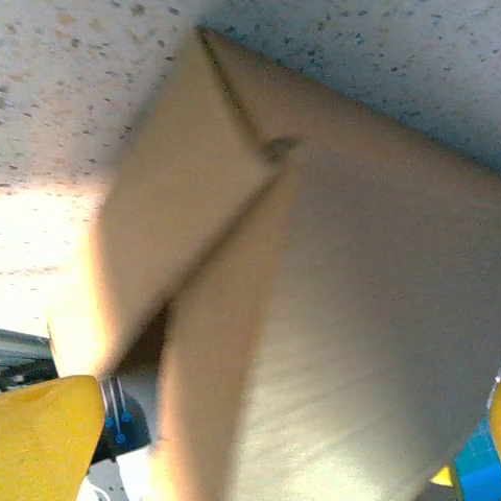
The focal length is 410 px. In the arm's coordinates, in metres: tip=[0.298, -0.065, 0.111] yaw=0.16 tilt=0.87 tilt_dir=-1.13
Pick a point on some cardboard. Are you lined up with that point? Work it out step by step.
Cardboard: at (332, 265)
Where the gripper would land, going straight down: (229, 188)
Gap right in the image ≈ 0.022 m
Gap up in the image ≈ -0.019 m
Image right, in the arm's axes = (cos(yaw), sin(yaw)) = (cos(0.16), sin(0.16)) = (0.987, 0.159)
Image up, in the arm's axes = (-sin(yaw), cos(yaw)) = (-0.159, 0.987)
Move = gap right * image right + gap up * image up = 0.022 * (0.987, 0.159) + (-0.019) * (-0.159, 0.987) = (0.025, -0.015) m
New position = tip + move = (0.298, -0.065) + (0.025, -0.015) = (0.323, -0.080) m
Distance to move = sqrt(0.025^2 + (-0.015)^2) = 0.029 m
Lined up (within 0.02 m)? 0.029 >= 0.02, so no
